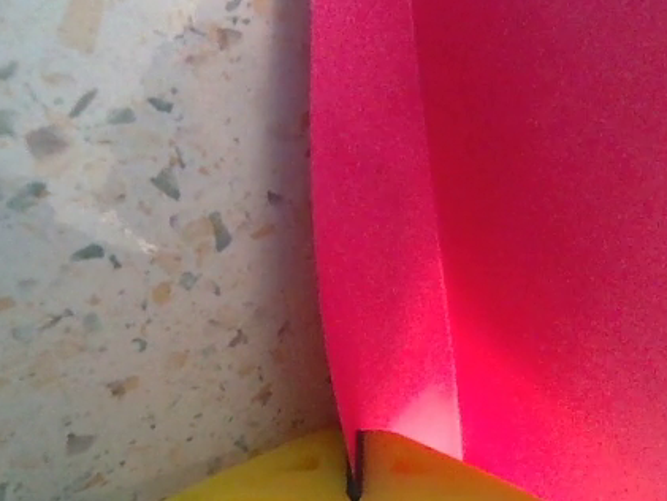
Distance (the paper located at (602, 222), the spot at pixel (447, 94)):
2 cm.
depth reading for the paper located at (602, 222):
7 cm.
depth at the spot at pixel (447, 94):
7 cm.
